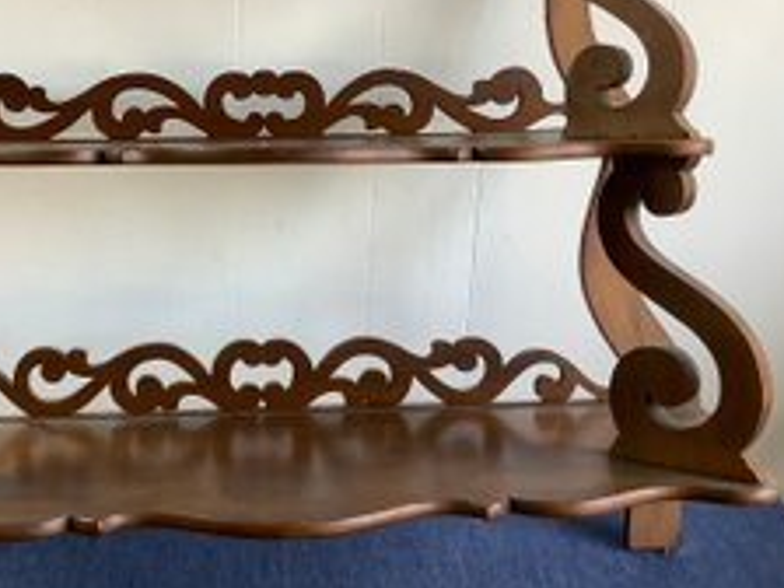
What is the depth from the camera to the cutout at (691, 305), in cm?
79.8
